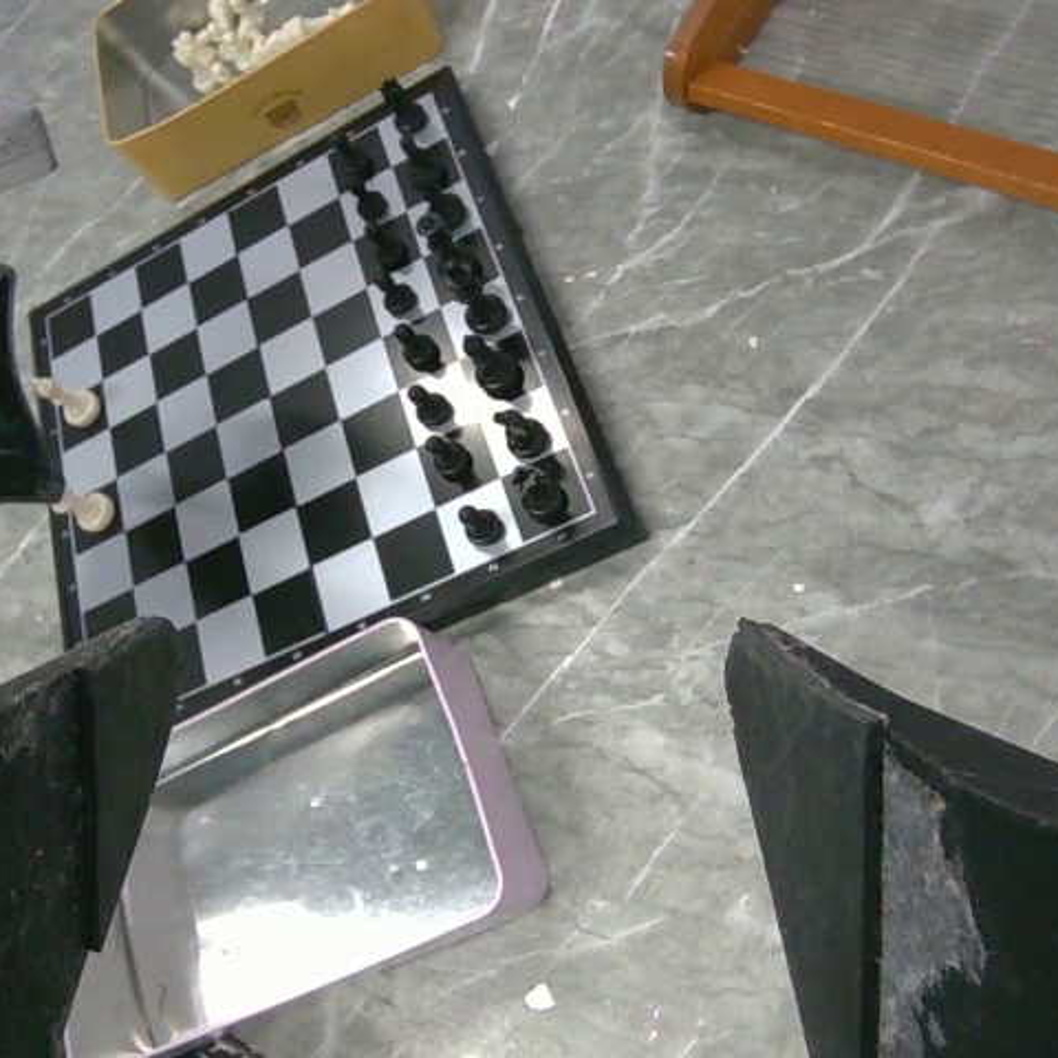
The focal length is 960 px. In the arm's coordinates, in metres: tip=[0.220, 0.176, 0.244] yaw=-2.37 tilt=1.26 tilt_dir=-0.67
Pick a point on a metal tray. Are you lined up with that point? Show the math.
Metal tray: pixel (329, 840)
Where the gripper would land if lowered straight down: (703, 785)
Gap right in the picture ≈ -0.155 m
Gap up in the picture ≈ -0.018 m
Picture right, in the arm's axes = (cos(yaw), sin(yaw)) = (cos(-2.37), sin(-2.37)) = (-0.717, -0.697)
Picture up, in the arm's axes = (-sin(yaw), cos(yaw)) = (0.697, -0.717)
Move = gap right · picture right + gap up · picture up = -0.155 · (-0.717, -0.697) + (-0.018) · (0.697, -0.717) = (0.099, 0.121) m
Target = tip + move = (0.220, 0.176) + (0.099, 0.121) = (0.319, 0.297) m
Length of the move = √(0.099² + 0.121²) = 0.156 m
Lined up (within 0.02 m)? 0.156 ≥ 0.02, so no
